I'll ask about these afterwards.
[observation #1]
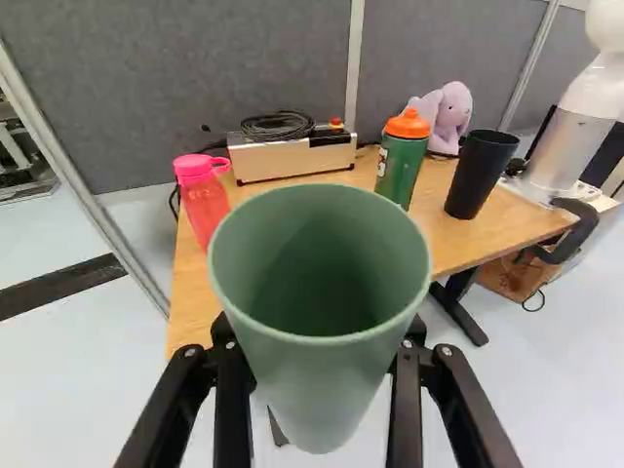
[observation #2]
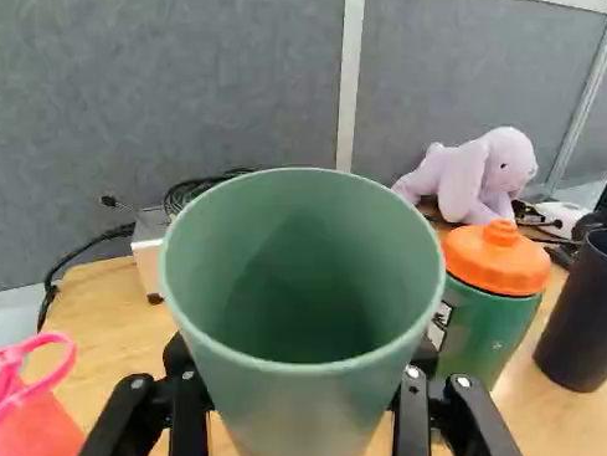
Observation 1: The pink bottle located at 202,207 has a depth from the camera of 36 cm.
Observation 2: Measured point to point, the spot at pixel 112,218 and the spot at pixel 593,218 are 94 cm apart.
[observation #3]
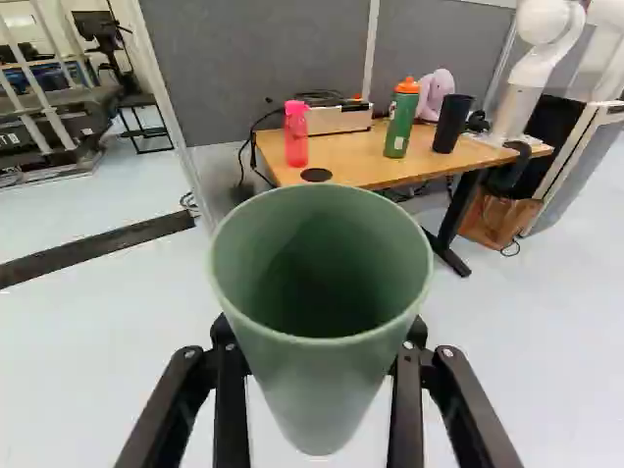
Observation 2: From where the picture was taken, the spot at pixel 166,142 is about 55 cm away.
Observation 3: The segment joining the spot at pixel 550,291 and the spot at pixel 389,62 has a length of 147 cm.
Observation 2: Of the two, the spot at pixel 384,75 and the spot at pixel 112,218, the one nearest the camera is the spot at pixel 112,218.
